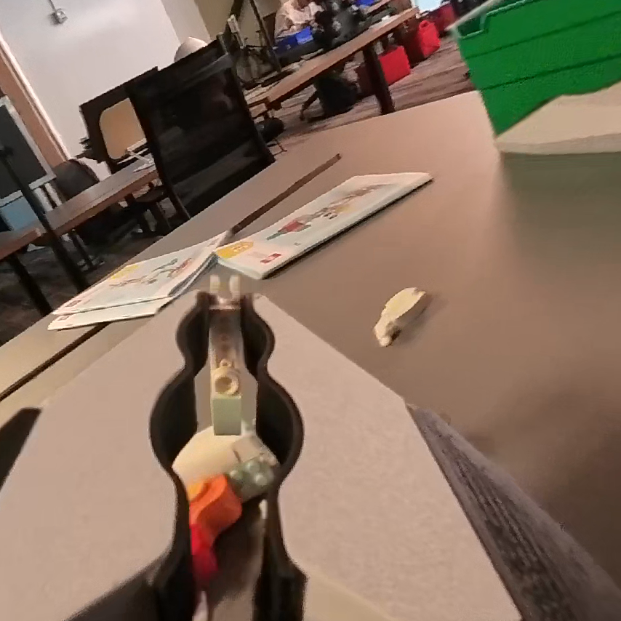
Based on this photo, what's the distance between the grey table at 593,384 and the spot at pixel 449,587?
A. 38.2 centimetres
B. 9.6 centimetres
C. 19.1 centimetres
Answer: C.
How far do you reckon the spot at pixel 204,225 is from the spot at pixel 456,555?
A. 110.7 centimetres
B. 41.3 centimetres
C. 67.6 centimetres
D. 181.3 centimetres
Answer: C.
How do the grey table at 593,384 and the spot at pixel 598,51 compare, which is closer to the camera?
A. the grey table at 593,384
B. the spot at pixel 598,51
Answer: A.
